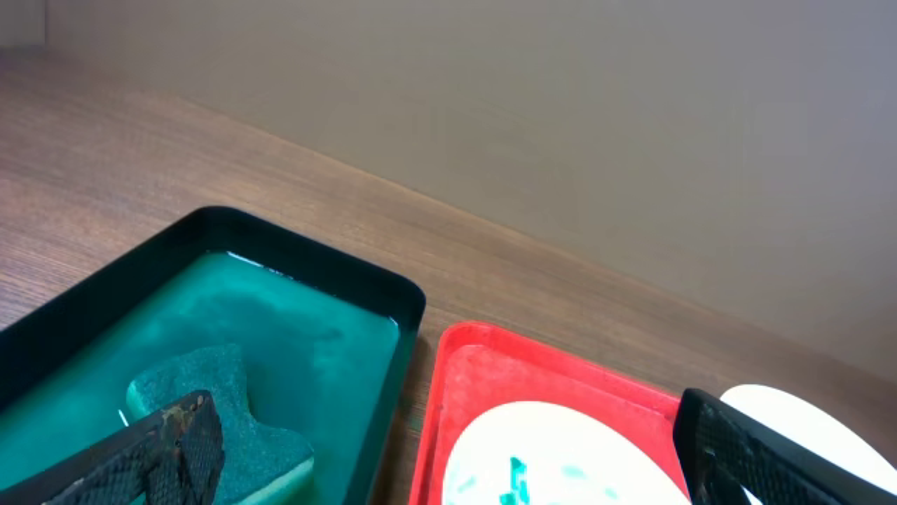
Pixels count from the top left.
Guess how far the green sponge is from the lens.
21.0cm
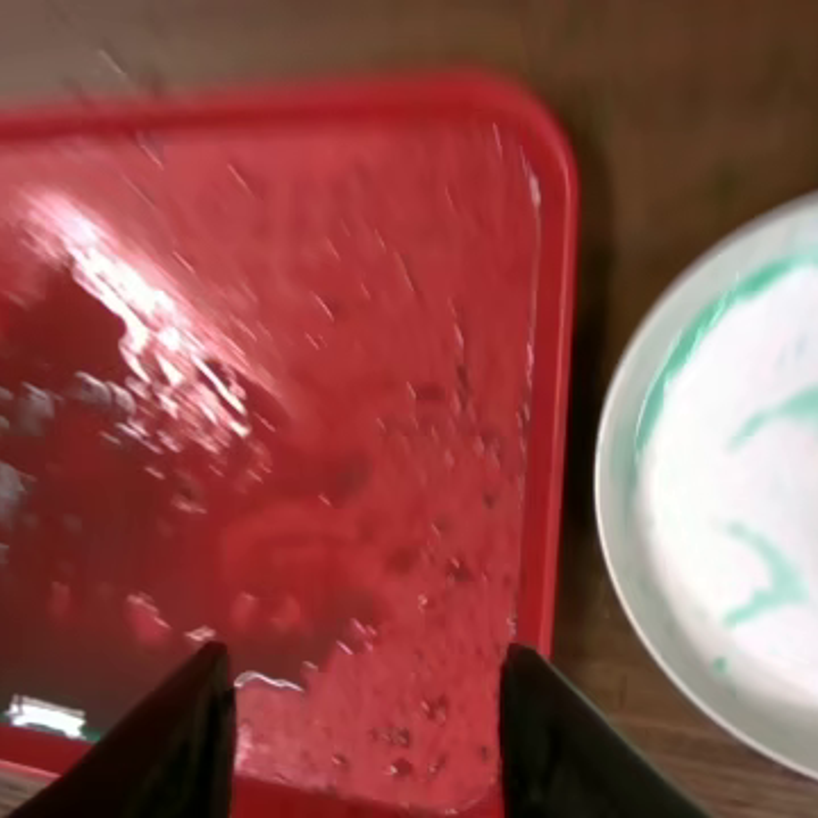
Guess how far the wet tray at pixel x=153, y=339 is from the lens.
32.1cm
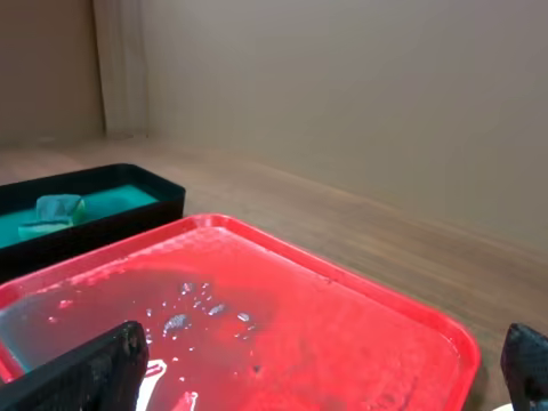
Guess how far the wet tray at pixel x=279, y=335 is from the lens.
35.5cm
